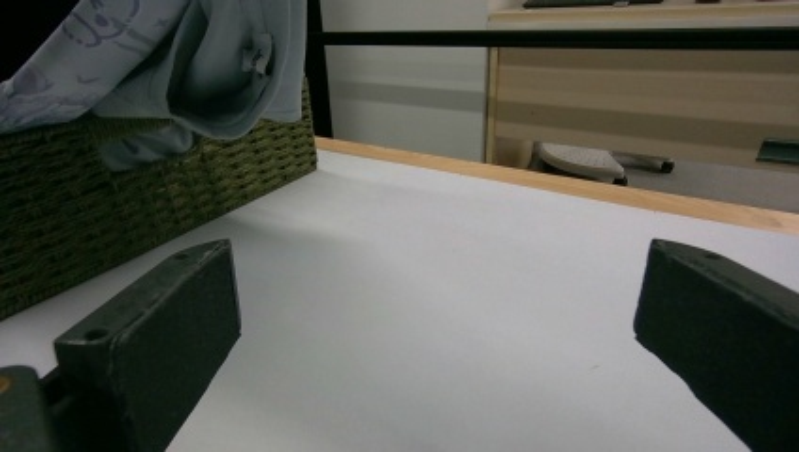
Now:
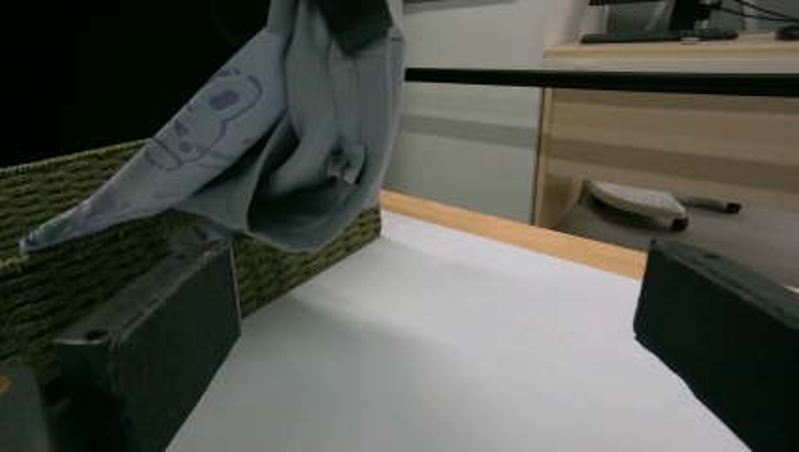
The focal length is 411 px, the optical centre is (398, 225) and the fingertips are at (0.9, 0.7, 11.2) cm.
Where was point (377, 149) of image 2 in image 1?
[281, 37]
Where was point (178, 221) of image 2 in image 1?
[106, 131]
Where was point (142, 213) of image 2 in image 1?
[66, 106]
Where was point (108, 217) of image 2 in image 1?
[31, 99]
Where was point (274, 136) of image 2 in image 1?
[185, 21]
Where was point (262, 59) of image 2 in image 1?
out of view
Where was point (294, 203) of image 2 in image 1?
[214, 100]
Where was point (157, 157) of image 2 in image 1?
[75, 31]
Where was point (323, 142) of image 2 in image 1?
[230, 26]
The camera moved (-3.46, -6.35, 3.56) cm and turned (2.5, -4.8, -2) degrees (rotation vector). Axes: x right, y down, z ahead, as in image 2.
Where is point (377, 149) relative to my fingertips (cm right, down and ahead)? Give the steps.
Same point in image 1: (281, 37)
Lens distortion: small
Corrected for the turn = (281, 37) rotated by (-2.5, 4.8, 2) degrees = (325, 58)
Parallax in y = 58 - 149 = -91 px
Pixels from centre = 58 - 225 = -167 px
Depth = (focal length * move down - pixels from centre * move ahead) / parallax = (411 * (-6.35) - (-167) * 3.56) / (-91) = (-2609.85 - (-594.52)) / (-91) = -2015.33 / (-91) = 22.1 cm
Right of the camera = (x - centre x) * depth / focal length = (377 - 398) * 22.1 / 411 = -1.1 cm
Down from the camera = (y - centre y) * depth / focal length = (149 - 225) * 22.1 / 411 = -4.1 cm
Offset = (right, down, depth) - fingertips = (-1.1, -4.1, 22.1) - (0.9, 0.7, 11.2) = (-2.0, -4.8, 10.9) cm
Would closing now pinch that exact spot? no
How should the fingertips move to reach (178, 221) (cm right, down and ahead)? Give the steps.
Same point in image 1: (106, 131)
Lens distortion: small
Corrected for the turn = (106, 131) rotated by (-2.5, 4.8, 2) degrees = (160, 145)
Parallax in y = 145 - 221 = -76 px
Pixels from centre = 145 - 225 = -80 px
Depth = (focal length * move down - pixels from centre * move ahead) / parallax = (411 * (-6.35) - (-80) * 3.56) / (-76) = (-2609.85 - (-284.8)) / (-76) = -2325.05 / (-76) = 30.6 cm
Right of the camera ≈ -16.6 cm
Down from the camera ≈ -0.3 cm
Offset = (right, down, depth) - fingertips = (-16.6, -0.3, 30.6) - (0.9, 0.7, 11.2) = (-17.5, -1.0, 19.4) cm
Would closing now pinch that exact spot? no
